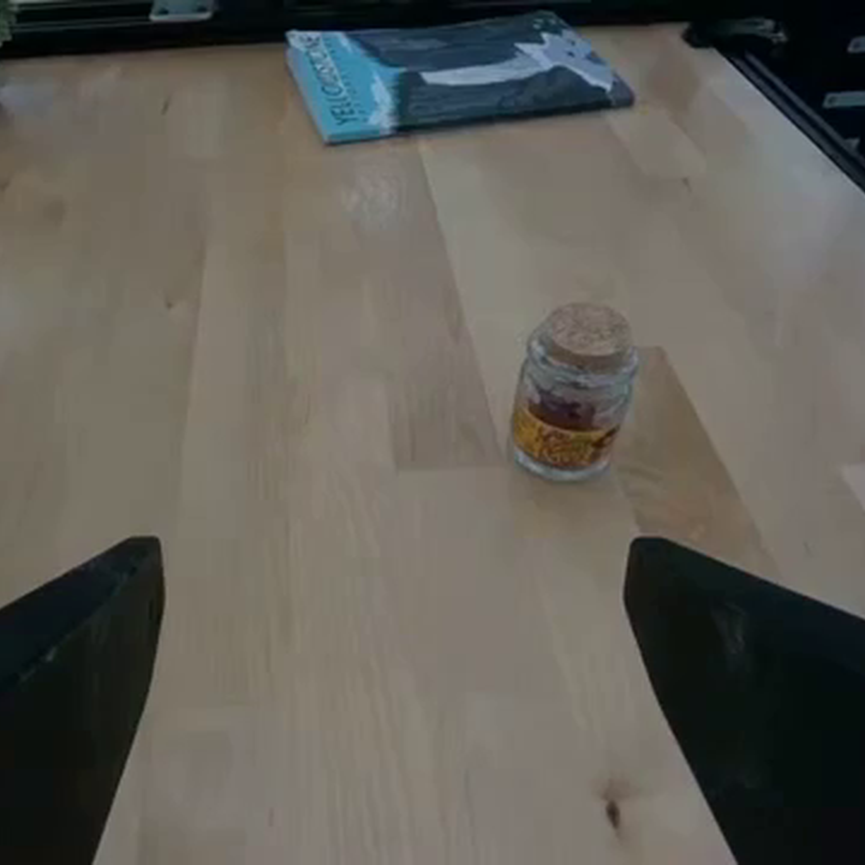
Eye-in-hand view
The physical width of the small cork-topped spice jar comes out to 3.8 cm.
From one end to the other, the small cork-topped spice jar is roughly 6.6 cm.
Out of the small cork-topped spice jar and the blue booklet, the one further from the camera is the blue booklet.
